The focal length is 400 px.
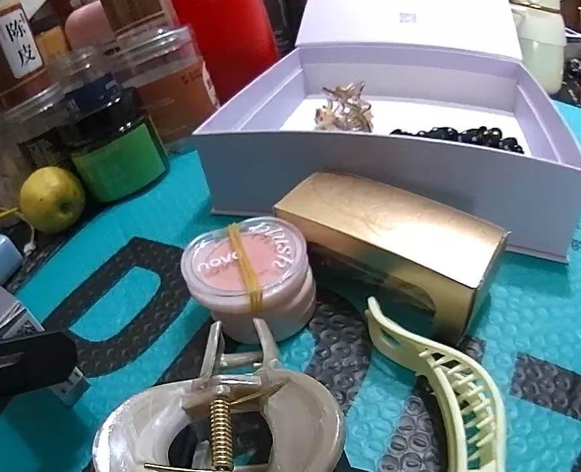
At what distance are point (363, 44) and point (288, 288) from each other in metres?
0.305

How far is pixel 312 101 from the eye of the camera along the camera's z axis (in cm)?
39.5

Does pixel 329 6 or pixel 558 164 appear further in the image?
pixel 329 6

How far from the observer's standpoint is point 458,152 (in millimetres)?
182

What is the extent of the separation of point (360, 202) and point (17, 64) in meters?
0.292

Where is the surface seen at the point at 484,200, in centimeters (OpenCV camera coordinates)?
(10.0, -2.3, 19.1)

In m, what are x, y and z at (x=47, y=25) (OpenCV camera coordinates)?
(-0.228, -0.230, 0.310)

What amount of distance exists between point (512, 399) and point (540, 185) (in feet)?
0.345

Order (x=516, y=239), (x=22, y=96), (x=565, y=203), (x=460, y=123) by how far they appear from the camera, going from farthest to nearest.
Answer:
(x=460, y=123) > (x=22, y=96) > (x=516, y=239) > (x=565, y=203)

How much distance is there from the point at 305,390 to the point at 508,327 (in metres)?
0.122

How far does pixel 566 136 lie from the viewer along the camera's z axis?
0.201 m

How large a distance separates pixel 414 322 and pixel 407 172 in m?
0.077

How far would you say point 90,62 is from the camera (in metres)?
0.315

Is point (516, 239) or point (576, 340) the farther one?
point (516, 239)

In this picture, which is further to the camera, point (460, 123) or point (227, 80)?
point (227, 80)

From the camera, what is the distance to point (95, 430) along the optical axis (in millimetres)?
144

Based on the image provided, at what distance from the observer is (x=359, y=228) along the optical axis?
168mm

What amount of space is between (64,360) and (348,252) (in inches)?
4.76

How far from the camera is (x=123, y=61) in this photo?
0.306 m

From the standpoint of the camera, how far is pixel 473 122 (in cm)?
33.1

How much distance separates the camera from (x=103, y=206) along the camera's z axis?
0.307 m

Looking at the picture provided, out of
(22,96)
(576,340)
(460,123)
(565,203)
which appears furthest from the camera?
(460,123)

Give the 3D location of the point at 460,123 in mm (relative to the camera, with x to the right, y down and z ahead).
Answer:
(151, -107, 328)
